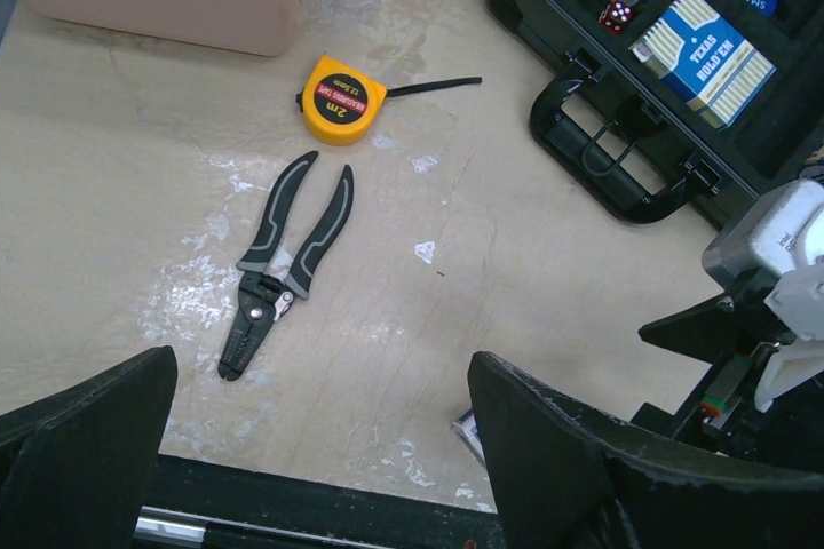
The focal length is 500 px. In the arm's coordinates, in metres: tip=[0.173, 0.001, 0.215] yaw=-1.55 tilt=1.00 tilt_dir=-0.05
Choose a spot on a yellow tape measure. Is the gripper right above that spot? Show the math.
Yellow tape measure: at (341, 97)
Going straight down, the gripper lands at: (299, 356)
Error right in the picture ≈ 0.025 m
Error up in the picture ≈ 0.190 m
Picture right, in the arm's axes = (cos(yaw), sin(yaw)) = (cos(-1.55), sin(-1.55)) = (0.021, -1.000)
Picture up, in the arm's axes = (-sin(yaw), cos(yaw)) = (1.000, 0.021)
Move = error right × picture right + error up × picture up = 0.025 × (0.021, -1.000) + 0.190 × (1.000, 0.021) = (0.191, -0.021) m
Goal = tip + move = (0.173, 0.001) + (0.191, -0.021) = (0.364, -0.020) m
Length of the move = √(0.191² + (-0.021)²) = 0.192 m
Lined up (within 0.02 m)? 0.192 ≥ 0.02, so no
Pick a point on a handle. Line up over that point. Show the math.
Handle: at (331, 223)
Going straight down, the gripper lands at: (299, 356)
Error right in the picture ≈ 0.020 m
Error up in the picture ≈ 0.097 m
Picture right, in the arm's axes = (cos(yaw), sin(yaw)) = (cos(-1.55), sin(-1.55)) = (0.021, -1.000)
Picture up, in the arm's axes = (-sin(yaw), cos(yaw)) = (1.000, 0.021)
Move = error right × picture right + error up × picture up = 0.020 × (0.021, -1.000) + 0.097 × (1.000, 0.021) = (0.097, -0.018) m
Goal = tip + move = (0.173, 0.001) + (0.097, -0.018) = (0.270, -0.017) m
Length of the move = √(0.097² + (-0.018)²) = 0.099 m
Already lined up (within 0.02 m)? 0.099 ≥ 0.02, so no
